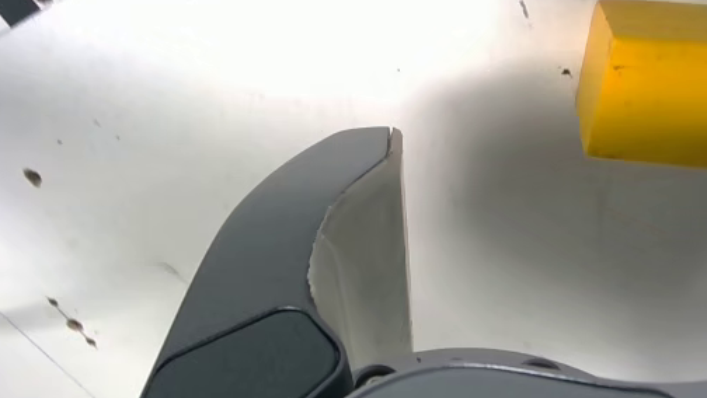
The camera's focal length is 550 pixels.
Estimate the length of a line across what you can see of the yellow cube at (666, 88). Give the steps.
True span ≈ 5.3 cm
Edge pixels: (660, 163), (675, 2)
Span in the image = √((675 − 660)² + (163 − 2)²) = 162 px
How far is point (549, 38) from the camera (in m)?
0.196
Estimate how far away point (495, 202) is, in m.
0.240
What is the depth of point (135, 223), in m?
0.287
